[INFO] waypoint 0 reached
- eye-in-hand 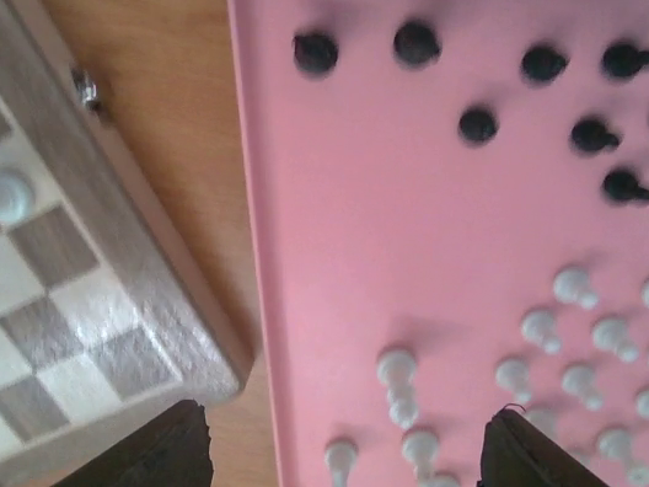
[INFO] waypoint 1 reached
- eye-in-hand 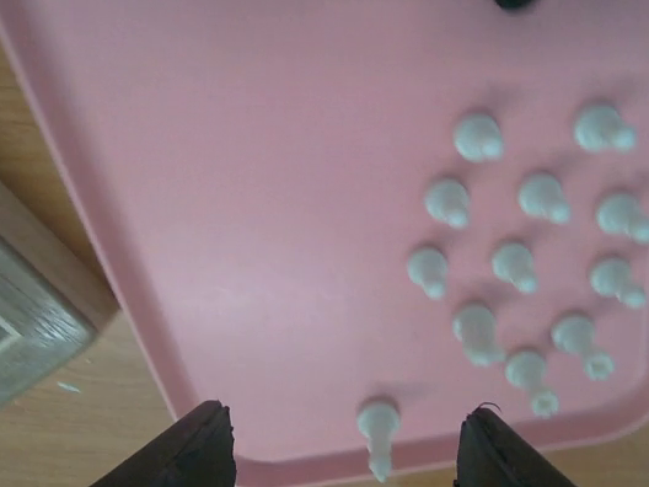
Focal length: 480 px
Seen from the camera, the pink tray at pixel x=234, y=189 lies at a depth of 7.3 in.
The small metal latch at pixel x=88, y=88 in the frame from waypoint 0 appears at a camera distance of 7.8 in.
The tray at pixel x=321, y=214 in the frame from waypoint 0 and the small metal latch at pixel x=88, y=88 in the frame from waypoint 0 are 4.3 in apart.
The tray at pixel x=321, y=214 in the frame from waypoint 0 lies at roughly 8.6 in from the camera.
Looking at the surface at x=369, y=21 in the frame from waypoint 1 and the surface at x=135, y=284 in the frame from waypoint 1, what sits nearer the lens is the surface at x=369, y=21 in the frame from waypoint 1.
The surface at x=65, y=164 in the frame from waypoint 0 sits 7.8 in from the camera.
